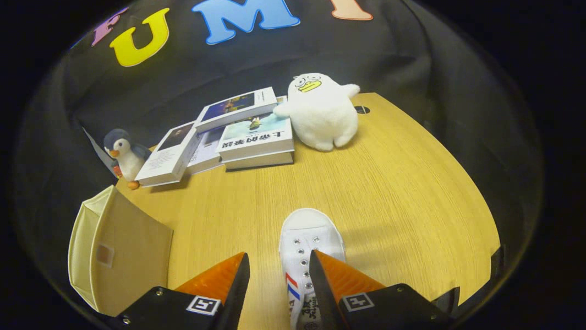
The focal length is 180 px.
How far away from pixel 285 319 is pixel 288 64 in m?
0.804

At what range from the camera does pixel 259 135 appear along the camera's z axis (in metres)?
0.356

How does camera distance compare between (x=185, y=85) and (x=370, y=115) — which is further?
(x=185, y=85)

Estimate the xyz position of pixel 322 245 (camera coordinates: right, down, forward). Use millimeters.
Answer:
(35, 105, 187)

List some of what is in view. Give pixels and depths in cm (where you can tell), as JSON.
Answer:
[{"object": "white canvas shoe", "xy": [309, 234], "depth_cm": 19.9}, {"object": "beige fabric storage box", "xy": [113, 251]}, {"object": "white plush duck", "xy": [321, 112], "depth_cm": 32.7}, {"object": "small plush penguin", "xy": [122, 152]}, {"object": "wooden table", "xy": [404, 199], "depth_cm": 25.9}]

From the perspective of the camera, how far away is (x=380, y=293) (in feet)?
0.198

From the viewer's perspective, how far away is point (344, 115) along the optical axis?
12.94 inches

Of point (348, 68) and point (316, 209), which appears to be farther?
point (348, 68)

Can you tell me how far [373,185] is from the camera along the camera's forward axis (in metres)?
0.292

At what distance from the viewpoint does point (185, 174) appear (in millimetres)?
413

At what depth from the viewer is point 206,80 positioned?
585 millimetres

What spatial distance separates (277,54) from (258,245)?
0.690 meters

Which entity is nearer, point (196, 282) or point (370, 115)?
point (196, 282)

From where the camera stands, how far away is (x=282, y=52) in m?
0.548

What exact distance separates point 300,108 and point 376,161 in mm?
191

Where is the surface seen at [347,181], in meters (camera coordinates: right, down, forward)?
(0.097, 0.032, 0.309)

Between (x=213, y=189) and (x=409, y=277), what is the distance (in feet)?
1.339

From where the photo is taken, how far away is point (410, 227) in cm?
22.1
